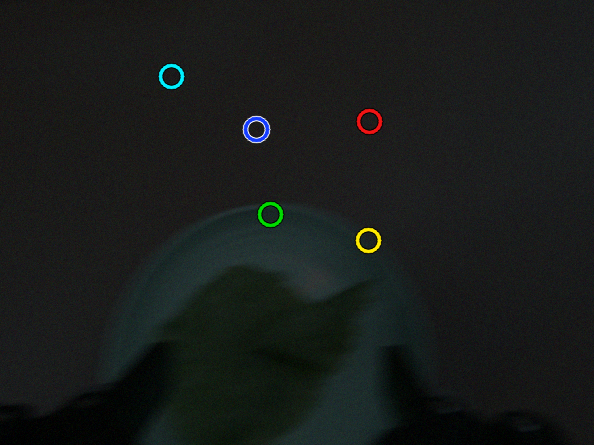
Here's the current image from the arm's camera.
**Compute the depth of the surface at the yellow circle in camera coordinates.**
0.261 meters.

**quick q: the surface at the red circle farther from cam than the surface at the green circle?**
Yes.

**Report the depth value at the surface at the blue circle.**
0.319 meters.

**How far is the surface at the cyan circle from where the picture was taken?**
0.324 meters.

